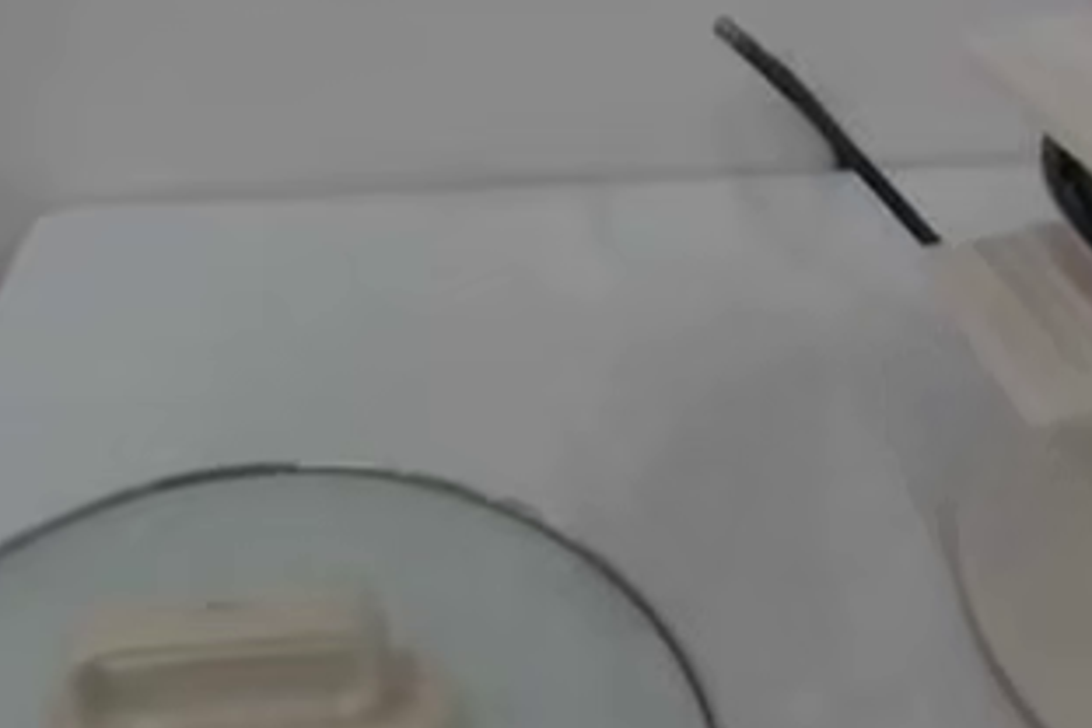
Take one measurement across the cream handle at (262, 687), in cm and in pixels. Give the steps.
True size ≈ 10.6 cm
Opposite edges: (49, 712), (431, 668)
Apparent size = sqrt((431 - 49)^2 + (712 - 668)^2) = 385 px
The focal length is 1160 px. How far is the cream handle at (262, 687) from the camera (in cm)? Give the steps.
Depth = focal length * true size / apparent size = 1160 * 10.6 / 385 = 31.9 cm
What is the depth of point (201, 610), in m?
0.30
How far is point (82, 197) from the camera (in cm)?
62.8
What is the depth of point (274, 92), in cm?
60.0
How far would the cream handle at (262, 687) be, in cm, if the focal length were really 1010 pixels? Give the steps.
Depth = focal length * true size / apparent size = 1010 * 10.6 / 385 = 27.8 cm
